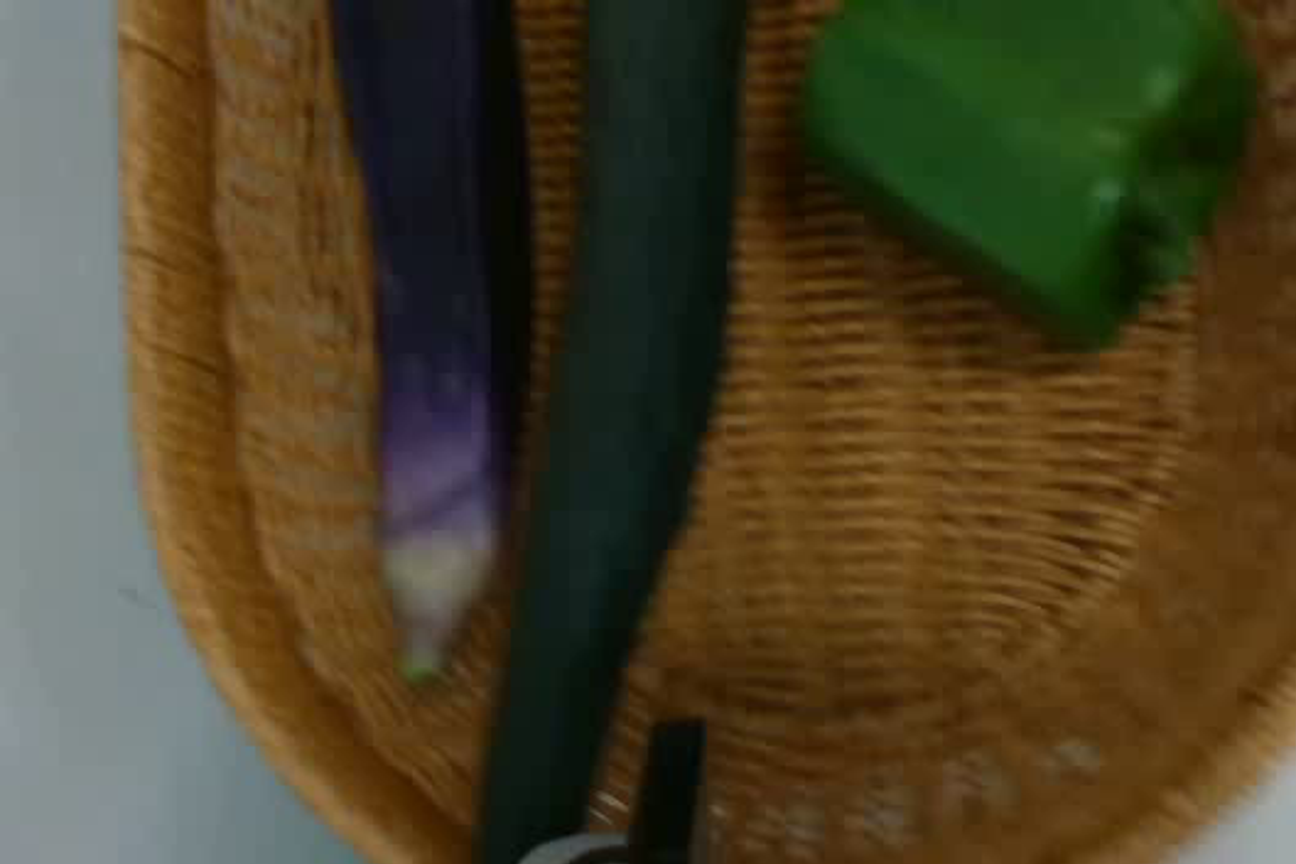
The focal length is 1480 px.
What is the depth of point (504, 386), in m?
0.346
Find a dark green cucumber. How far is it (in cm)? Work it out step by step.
Position in the image: (641, 362)
Opposite edges: (545, 443), (696, 463)
Size in pixels = sqrt((696 - 545)^2 + (463 - 443)^2) = 152 px
Physical size ≈ 3.1 cm
Depth = focal length * physical size / size in pixels = 1480 * 3.1 / 152 = 30.2 cm
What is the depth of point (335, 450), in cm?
35.0
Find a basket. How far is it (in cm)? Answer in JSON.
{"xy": [1012, 600], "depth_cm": 32.7}
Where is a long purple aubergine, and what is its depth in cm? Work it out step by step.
Position in the image: (428, 67)
Opposite edges: (378, 338), (525, 325)
Size in pixels = sqrt((525 - 378)^2 + (338 - 325)^2) = 148 px
Physical size ≈ 3.4 cm
Depth = focal length * physical size / size in pixels = 1480 * 3.4 / 148 = 34.0 cm
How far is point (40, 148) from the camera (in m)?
0.432
